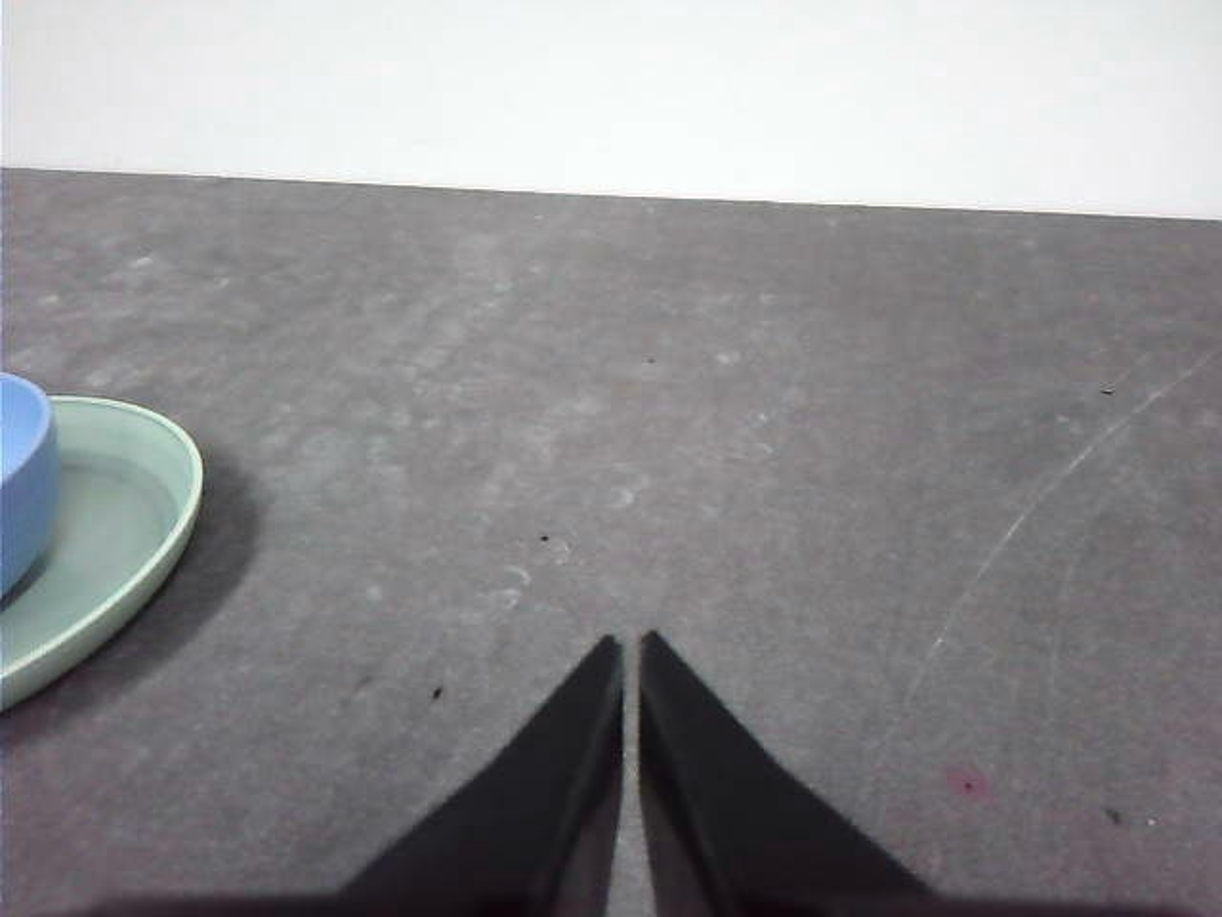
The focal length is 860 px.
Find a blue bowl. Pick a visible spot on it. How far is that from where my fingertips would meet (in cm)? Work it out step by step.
Where the fingertips would meet: pixel (633, 662), depth ≈ 12.3 cm
Blue bowl: pixel (21, 478), depth ≈ 26.9 cm
Forward = object depth - fingertip depth = 26.9 - 12.3 = 14.6 cm
Right of the fingertips ≈ -18.9 cm
Down from the fingertips ≈ -2.3 cm
Distance = √(forward² + right² + down²) = √(14.6² + (-18.9)² + (-2.3)²) = 24.0 cm
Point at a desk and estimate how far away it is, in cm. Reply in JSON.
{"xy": [764, 423], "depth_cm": 40.4}
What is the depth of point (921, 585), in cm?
30.8
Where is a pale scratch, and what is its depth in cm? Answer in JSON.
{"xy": [1016, 524], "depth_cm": 33.8}
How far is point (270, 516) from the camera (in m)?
0.348
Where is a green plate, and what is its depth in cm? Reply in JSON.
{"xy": [117, 518], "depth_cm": 33.9}
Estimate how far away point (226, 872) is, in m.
0.221
